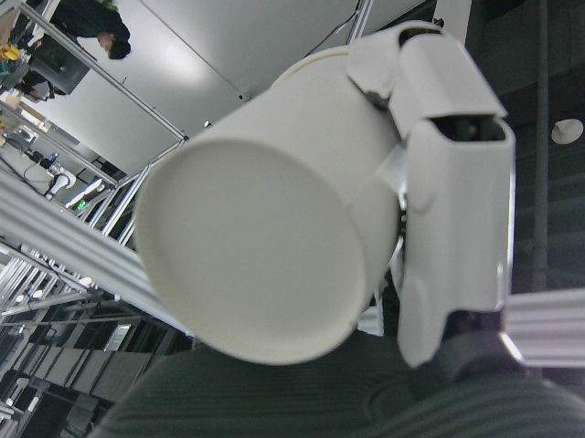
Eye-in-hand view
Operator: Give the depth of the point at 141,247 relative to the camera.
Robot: around 4.6 in
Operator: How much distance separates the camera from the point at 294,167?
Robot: around 3.5 in
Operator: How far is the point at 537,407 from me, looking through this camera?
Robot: around 3.2 in
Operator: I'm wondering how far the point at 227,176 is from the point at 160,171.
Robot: around 0.7 in
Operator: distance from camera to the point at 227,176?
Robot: around 3.8 in
